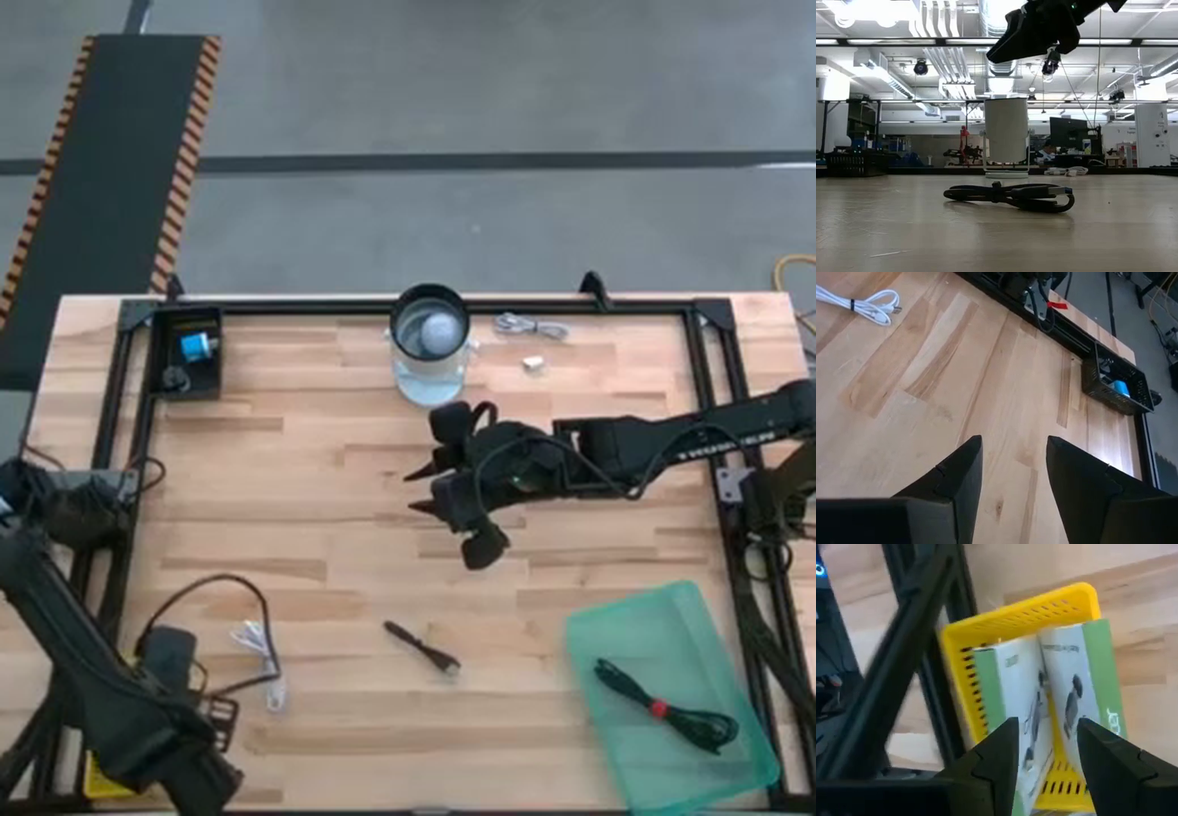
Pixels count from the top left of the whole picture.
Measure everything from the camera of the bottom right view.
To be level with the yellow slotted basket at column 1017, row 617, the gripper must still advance 8.7 cm.
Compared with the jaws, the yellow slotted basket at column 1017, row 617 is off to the left.
